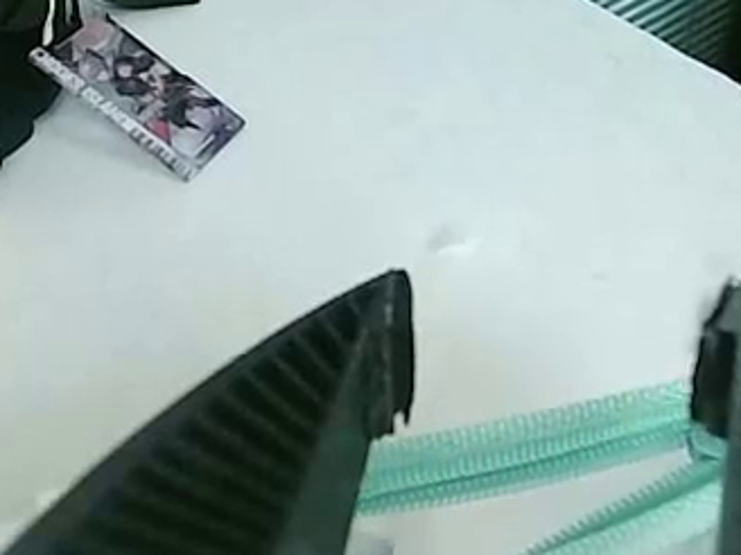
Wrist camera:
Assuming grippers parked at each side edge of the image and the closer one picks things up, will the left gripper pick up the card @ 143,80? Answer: yes
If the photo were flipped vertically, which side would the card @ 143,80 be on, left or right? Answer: left
